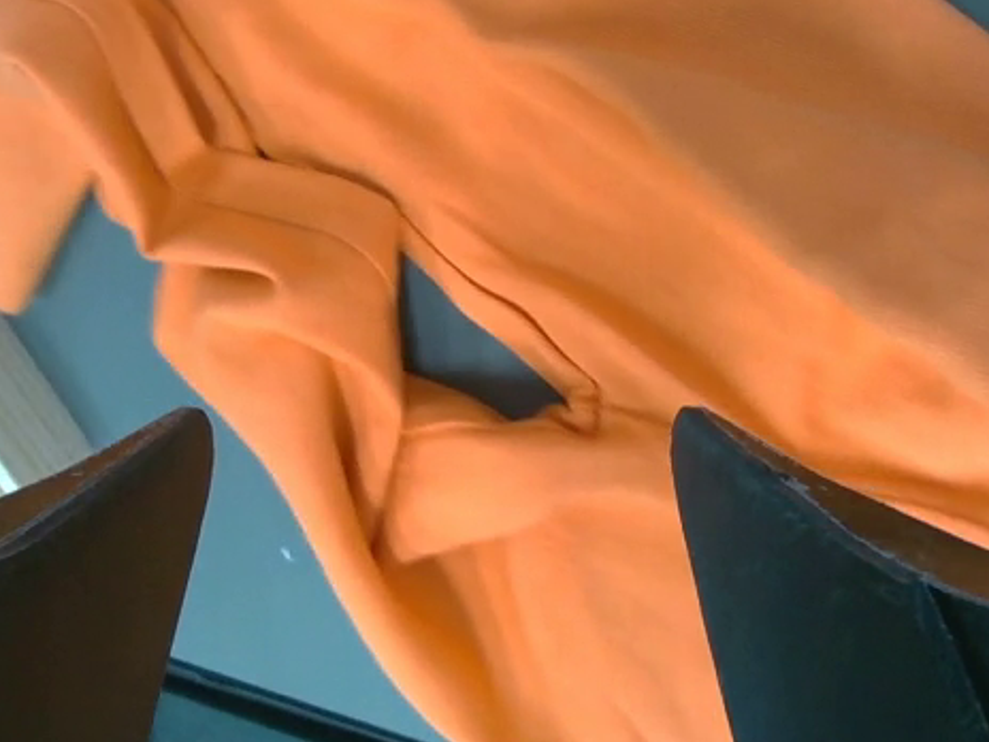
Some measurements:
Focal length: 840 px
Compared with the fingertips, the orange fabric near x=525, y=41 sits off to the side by 2.4 centimetres to the right.
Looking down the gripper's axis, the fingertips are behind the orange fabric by 14.1 centimetres.
